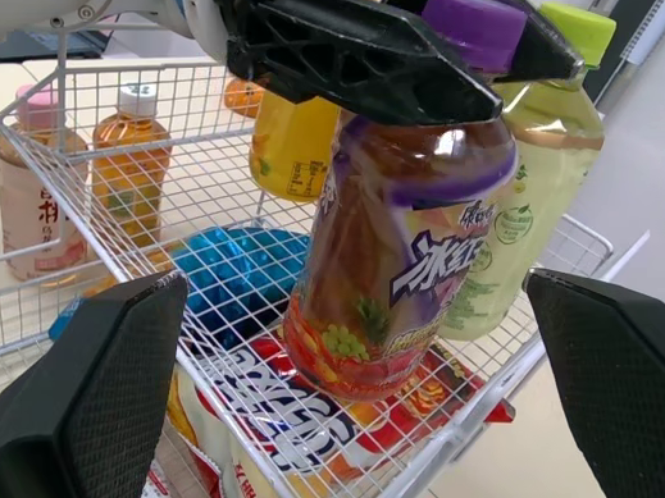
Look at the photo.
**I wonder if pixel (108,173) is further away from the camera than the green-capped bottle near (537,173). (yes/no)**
Yes

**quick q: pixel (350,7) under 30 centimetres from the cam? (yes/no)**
Yes

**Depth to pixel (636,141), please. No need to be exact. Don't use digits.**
Sixty-seven centimetres

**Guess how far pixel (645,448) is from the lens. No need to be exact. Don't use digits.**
Seven centimetres

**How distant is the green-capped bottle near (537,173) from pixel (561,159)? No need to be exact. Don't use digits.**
One centimetre

